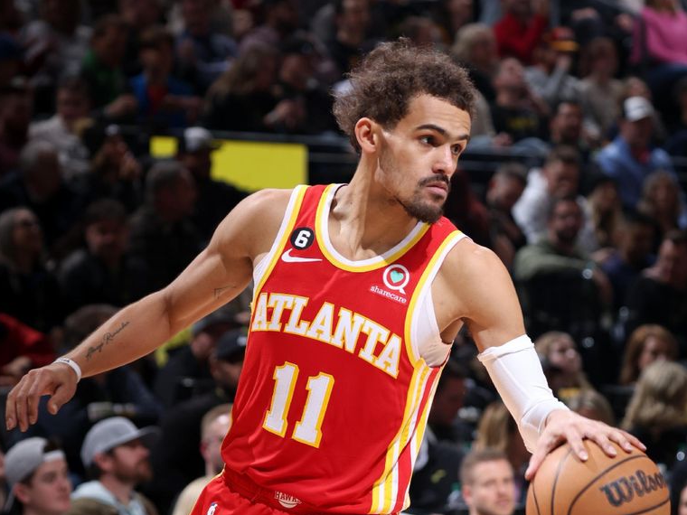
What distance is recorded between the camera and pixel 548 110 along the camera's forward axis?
2364 centimetres

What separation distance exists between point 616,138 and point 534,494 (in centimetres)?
1675

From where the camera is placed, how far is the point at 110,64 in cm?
1937

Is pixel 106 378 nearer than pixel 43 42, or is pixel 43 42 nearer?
pixel 106 378

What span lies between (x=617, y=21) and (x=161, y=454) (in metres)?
14.5

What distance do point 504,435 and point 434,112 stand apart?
7.73 m

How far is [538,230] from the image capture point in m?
20.2

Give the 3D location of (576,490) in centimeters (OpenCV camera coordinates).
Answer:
(57, 57, 609)

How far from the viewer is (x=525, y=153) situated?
2147 cm

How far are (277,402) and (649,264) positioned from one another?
13708 mm

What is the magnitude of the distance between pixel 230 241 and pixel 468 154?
1355 cm

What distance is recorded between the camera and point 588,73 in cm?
2495

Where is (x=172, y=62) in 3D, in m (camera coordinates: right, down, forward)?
(-1.38, -1.57, 20.09)

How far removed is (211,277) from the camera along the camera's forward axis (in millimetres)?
7582

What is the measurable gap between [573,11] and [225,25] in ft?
20.9

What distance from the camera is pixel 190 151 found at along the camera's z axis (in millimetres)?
17967

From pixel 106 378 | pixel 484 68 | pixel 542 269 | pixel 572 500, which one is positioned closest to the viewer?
pixel 572 500

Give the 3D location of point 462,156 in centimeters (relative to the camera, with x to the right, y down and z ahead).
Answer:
(101, -85, 2111)

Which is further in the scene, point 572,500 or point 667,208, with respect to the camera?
point 667,208

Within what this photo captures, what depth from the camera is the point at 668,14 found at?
25.6m

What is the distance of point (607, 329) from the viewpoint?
18939mm

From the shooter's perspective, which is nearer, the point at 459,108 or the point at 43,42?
the point at 459,108

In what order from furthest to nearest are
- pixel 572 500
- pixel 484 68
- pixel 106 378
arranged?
1. pixel 484 68
2. pixel 106 378
3. pixel 572 500
